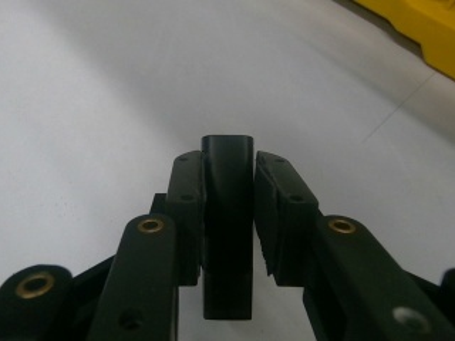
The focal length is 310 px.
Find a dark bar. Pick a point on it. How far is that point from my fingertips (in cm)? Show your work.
Where the fingertips would meet: pixel (228, 188), depth ≈ 11.2 cm
Dark bar: pixel (226, 149), depth ≈ 9.7 cm
Forward = object depth - fingertip depth = 9.7 - 11.2 = -1.5 cm
Right of the fingertips ≈ -0.2 cm
Down from the fingertips ≈ -1.3 cm
Total distance = √(forward² + right² + down²) = √((-1.5)² + (-0.2)² + (-1.3)²) = 2.0 cm
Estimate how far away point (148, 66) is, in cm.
17.6
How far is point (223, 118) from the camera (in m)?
0.160
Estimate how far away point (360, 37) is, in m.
0.187
